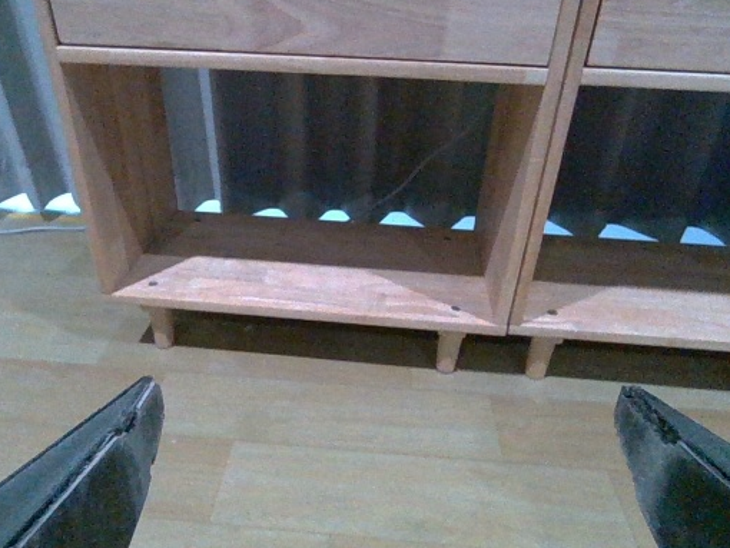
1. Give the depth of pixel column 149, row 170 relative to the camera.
91.6 cm, roughly.
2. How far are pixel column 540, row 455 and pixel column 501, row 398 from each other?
Close to 10.7 cm.
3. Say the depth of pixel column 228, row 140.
About 103.8 cm.
